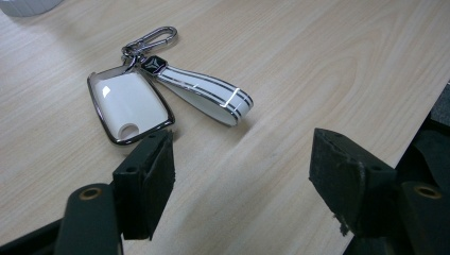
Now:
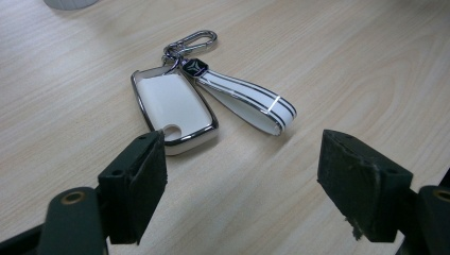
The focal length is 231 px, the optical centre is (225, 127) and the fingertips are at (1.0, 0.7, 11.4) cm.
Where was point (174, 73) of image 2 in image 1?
[133, 72]
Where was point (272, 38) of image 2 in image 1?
[234, 29]
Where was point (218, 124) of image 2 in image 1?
[175, 120]
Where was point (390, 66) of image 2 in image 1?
[352, 47]
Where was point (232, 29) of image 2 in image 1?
[194, 23]
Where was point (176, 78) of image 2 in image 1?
[135, 76]
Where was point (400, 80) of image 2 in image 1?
[362, 60]
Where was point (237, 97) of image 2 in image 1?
[196, 92]
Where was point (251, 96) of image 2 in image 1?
[209, 90]
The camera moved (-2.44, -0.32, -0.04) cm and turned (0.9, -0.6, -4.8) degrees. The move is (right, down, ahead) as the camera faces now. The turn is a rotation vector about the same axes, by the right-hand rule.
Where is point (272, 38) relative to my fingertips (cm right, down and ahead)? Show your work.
Match in image 1: (234, 29)
Lens distortion: small
With the camera's turn undone = (234, 29) rotated by (-0.9, 0.6, 4.8) degrees = (244, 34)
Shift in x = 244 - 272 = -28 px
Pixels from centre = 244 - 225 = 19 px
Depth = (focal length · move right - pixels from centre · move ahead) / shift = (231 · (-2.44) - 19 · (-0.04)) / (-28) = (-563.64 - (-0.76)) / (-28) = -562.88 / (-28) = 20.1 cm
Right of the camera = (x - centre x) · depth / focal length = (272 - 225) · 20.1 / 231 = 4.1 cm
Down from the camera = (y - centre y) · depth / focal length = (38 - 127) · 20.1 / 231 = -7.7 cm
From the fingertips = (right, down, depth) - fingertips = (4.1, -7.7, 20.1) - (1.0, 0.7, 11.4) = (3.1, -8.4, 8.7) cm
Between the fingers? no
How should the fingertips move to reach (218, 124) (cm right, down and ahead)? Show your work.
Match in image 1: (175, 120)
Lens distortion: small
With the camera's turn undone = (175, 120) rotated by (-0.9, 0.6, 4.8) degrees = (178, 120)
Shift in x = 178 - 218 = -40 px
Pixels from centre = 178 - 225 = -47 px
Depth = (focal length · move right - pixels from centre · move ahead) / shift = (231 · (-2.44) - (-47) · (-0.04)) / (-40) = (-563.64 - 1.88) / (-40) = -565.52 / (-40) = 14.1 cm
Right of the camera = (x - centre x) · depth / focal length = (218 - 225) · 14.1 / 231 = -0.4 cm
Down from the camera = (y - centre y) · depth / focal length = (124 - 127) · 14.1 / 231 = -0.2 cm
From the fingertips = (right, down, depth) - fingertips = (-0.4, -0.2, 14.1) - (1.0, 0.7, 11.4) = (-1.4, -0.9, 2.7) cm
Between the fingers? no
